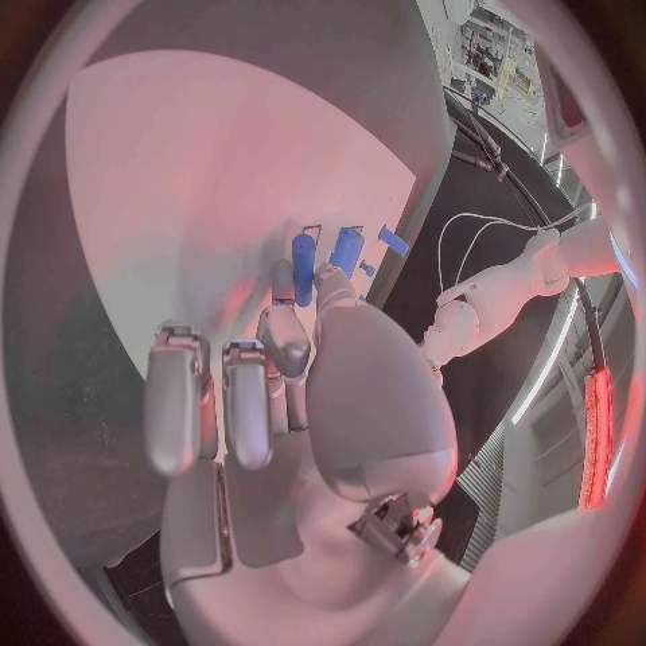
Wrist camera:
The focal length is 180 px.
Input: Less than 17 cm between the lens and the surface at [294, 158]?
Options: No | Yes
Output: Yes
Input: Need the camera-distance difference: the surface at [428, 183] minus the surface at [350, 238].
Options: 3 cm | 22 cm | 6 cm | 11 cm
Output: 22 cm
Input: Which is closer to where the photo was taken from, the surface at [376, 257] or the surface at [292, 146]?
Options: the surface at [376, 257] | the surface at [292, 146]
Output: the surface at [292, 146]
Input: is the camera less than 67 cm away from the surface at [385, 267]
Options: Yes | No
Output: Yes
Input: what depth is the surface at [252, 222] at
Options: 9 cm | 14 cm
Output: 9 cm
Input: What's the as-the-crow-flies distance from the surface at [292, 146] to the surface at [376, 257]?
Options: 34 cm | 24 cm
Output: 24 cm
